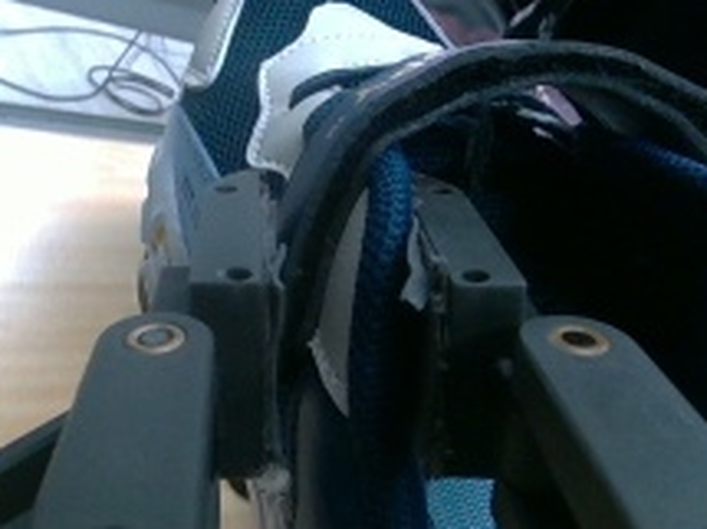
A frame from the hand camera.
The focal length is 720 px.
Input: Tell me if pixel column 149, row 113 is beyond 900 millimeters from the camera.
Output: Yes
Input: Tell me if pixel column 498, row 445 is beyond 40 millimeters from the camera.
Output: Yes
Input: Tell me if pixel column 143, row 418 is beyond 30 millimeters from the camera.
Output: Yes
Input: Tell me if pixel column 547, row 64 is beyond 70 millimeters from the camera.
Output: Yes
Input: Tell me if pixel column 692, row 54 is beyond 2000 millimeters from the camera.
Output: No
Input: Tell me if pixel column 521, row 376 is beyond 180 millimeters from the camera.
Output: No
